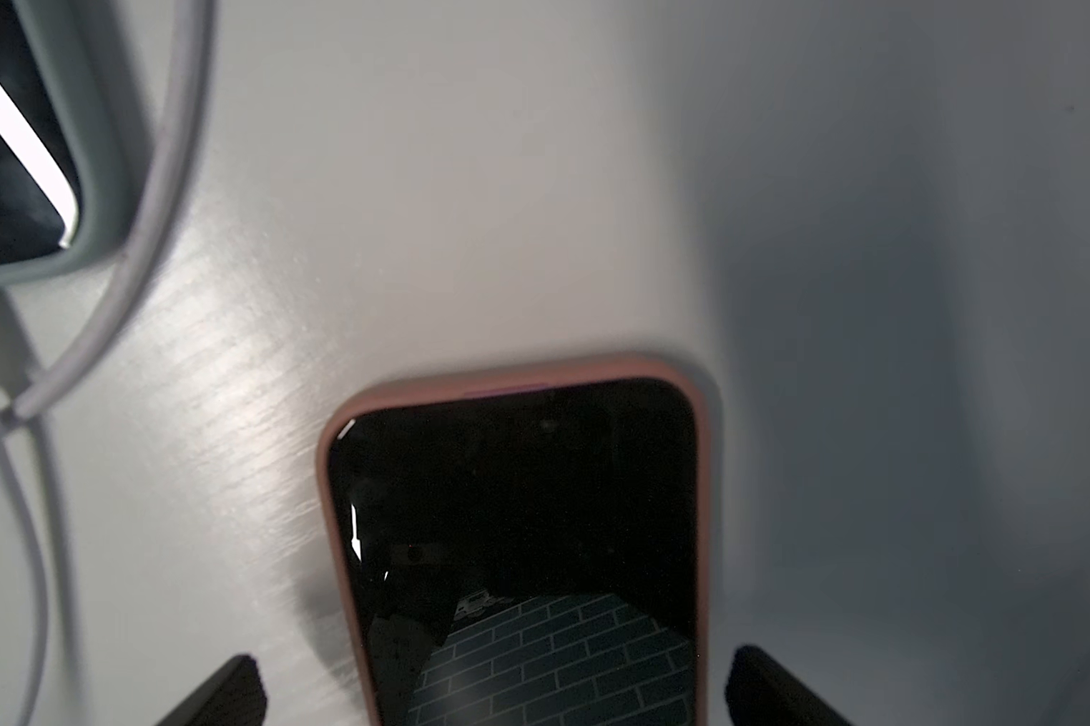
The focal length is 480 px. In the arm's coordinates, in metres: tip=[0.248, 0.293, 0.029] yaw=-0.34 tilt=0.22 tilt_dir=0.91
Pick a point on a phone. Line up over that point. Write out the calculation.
Phone: pixel (516, 490)
Spot straight below the gripper: (482, 635)
Gap right in the image ~ 0.006 m
Gap up in the image ~ 0.031 m
Image right, in the arm's axes = (cos(yaw), sin(yaw)) = (cos(-0.34), sin(-0.34)) = (0.943, -0.333)
Image up, in the arm's axes = (-sin(yaw), cos(yaw)) = (0.333, 0.943)
Move = gap right * image right + gap up * image up = 0.006 * (0.943, -0.333) + 0.031 * (0.333, 0.943) = (0.016, 0.027) m
New position = tip + move = (0.248, 0.293) + (0.016, 0.027) = (0.264, 0.320) m
Distance to move = sqrt(0.016**2 + 0.027**2) = 0.031 m
Lined up before moving (within 0.02 m)? 0.031 >= 0.02, so no
